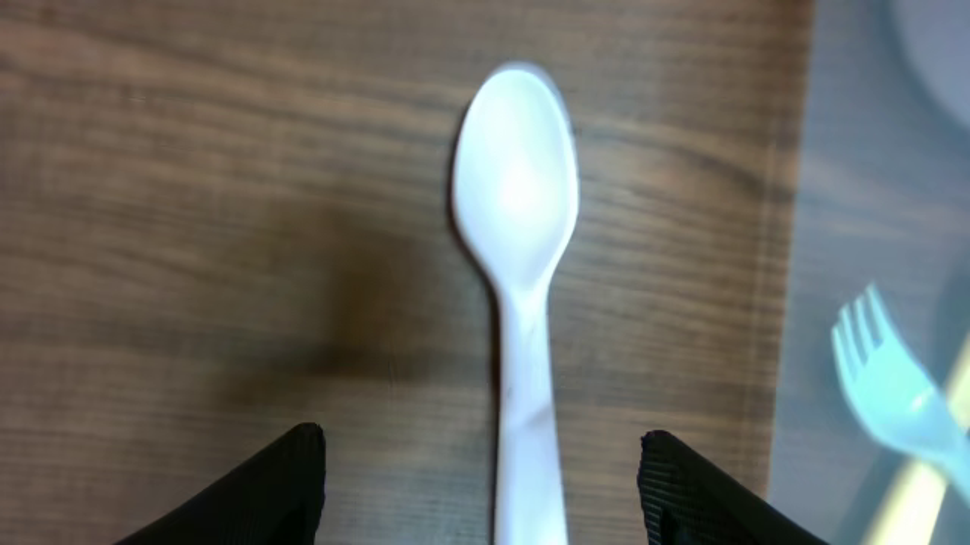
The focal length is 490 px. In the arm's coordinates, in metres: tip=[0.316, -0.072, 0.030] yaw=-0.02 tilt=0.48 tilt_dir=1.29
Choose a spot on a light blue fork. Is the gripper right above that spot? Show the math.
Light blue fork: pixel (894, 398)
Going straight down, the gripper lands at: (463, 396)
Error right in the picture ≈ 0.135 m
Error up in the picture ≈ -0.003 m
Picture right, in the arm's axes = (cos(yaw), sin(yaw)) = (cos(-0.02), sin(-0.02)) = (1.000, -0.020)
Picture up, in the arm's axes = (-sin(yaw), cos(yaw)) = (0.020, 1.000)
Move = error right × picture right + error up × picture up = 0.135 × (1.000, -0.020) + (-0.003) × (0.020, 1.000) = (0.135, -0.006) m
Target = tip + move = (0.316, -0.072) + (0.135, -0.006) = (0.451, -0.078) m
Length of the move = √(0.135² + (-0.006)²) = 0.135 m
Lined up (within 0.02 m)? 0.135 ≥ 0.02, so no
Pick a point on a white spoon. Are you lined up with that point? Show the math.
White spoon: pixel (517, 182)
Going straight down, the gripper lands at: (463, 396)
Error right in the picture ≈ 0.012 m
Error up in the picture ≈ 0.057 m
Picture right, in the arm's axes = (cos(yaw), sin(yaw)) = (cos(-0.02), sin(-0.02)) = (1.000, -0.020)
Picture up, in the arm's axes = (-sin(yaw), cos(yaw)) = (0.020, 1.000)
Move = error right × picture right + error up × picture up = 0.012 × (1.000, -0.020) + 0.057 × (0.020, 1.000) = (0.013, 0.057) m
Target = tip + move = (0.316, -0.072) + (0.013, 0.057) = (0.329, -0.015) m
Length of the move = √(0.013² + 0.057²) = 0.058 m
Lined up (within 0.02 m)? 0.058 ≥ 0.02, so no
